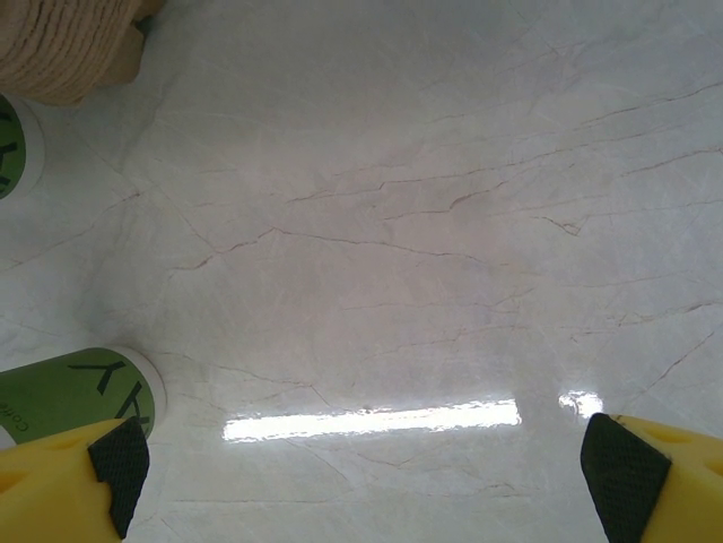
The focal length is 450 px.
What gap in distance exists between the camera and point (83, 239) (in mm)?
258

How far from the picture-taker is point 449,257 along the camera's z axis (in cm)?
21.4

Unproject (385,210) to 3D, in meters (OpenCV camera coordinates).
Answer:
(0.014, -0.030, 0.218)

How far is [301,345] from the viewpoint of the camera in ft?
0.781

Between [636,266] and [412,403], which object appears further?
[412,403]

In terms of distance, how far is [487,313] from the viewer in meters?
0.214

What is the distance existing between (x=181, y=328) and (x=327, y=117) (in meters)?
0.142

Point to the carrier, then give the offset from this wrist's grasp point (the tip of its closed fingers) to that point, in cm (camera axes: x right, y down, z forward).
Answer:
[57,46], offset (-11.4, -12.0, 7.3)

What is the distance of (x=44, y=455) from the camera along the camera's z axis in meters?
0.074

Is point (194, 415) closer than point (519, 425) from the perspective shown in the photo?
No

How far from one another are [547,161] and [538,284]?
0.185 feet

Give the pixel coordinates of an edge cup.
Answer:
[12, 148]

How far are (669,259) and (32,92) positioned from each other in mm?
279

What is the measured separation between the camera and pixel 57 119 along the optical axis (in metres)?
0.250

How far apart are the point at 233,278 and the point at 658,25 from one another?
0.226 metres

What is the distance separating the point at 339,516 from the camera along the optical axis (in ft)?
0.815

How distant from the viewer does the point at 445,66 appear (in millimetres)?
202

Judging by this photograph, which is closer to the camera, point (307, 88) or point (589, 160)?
point (589, 160)

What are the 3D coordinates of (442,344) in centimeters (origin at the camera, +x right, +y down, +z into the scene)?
(4.3, 3.6, 22.1)
